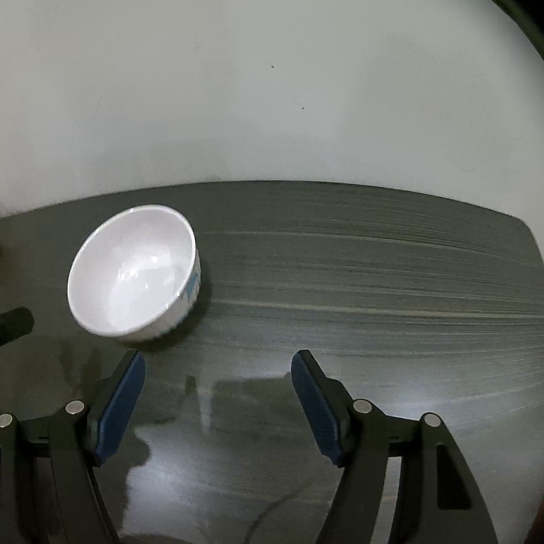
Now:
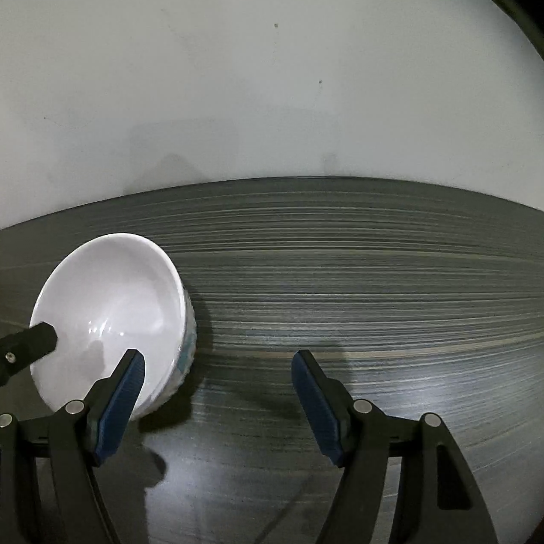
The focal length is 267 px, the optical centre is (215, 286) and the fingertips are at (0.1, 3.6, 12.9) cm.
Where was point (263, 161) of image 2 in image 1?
[266, 166]
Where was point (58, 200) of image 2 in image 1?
[84, 188]
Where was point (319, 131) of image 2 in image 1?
[313, 144]
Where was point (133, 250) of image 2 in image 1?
[157, 220]
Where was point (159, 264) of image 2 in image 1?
[181, 235]
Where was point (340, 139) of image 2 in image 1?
[331, 151]
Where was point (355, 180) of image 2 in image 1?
[345, 184]
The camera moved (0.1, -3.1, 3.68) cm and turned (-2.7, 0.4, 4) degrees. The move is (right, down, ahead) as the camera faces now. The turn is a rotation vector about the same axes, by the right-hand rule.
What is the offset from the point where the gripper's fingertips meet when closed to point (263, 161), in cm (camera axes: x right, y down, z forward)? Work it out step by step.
Match in image 1: (266, 166)
Lens distortion: too large to triangulate
Depth ≈ 19.2 cm
Right of the camera ≈ 3.8 cm
Down from the camera ≈ -9.9 cm
Offset = (right, down, depth) - fingertips = (3.8, -9.9, 19.2) - (0.1, 3.6, 12.9) = (3.7, -13.5, 6.3) cm
If I closed now, would that point be between the fingertips? no
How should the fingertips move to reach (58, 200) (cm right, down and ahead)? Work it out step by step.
Match in image 1: (84, 188)
Lens distortion: significant, but it mostly cancels in the depth
Corrected for the turn = (84, 188) rotated by (2.7, -0.4, -4) degrees = (72, 183)
Shift in y = 183 - 200 = -17 px
Pixels from centre = 183 - 286 = -103 px
Depth = (focal length × move down - pixels from centre × move ahead) / shift = (267 × (-3.1) - (-103) × 3.68) / (-17) = (-827.7 - (-379.04)) / (-17) = -448.66 / (-17) = 26.4 cm
Right of the camera ≈ -18.5 cm
Down from the camera ≈ -10.2 cm
Offset = (right, down, depth) - fingertips = (-18.5, -10.2, 26.4) - (0.1, 3.6, 12.9) = (-18.6, -13.8, 13.5) cm
If I closed now, would that point be between the fingertips? no
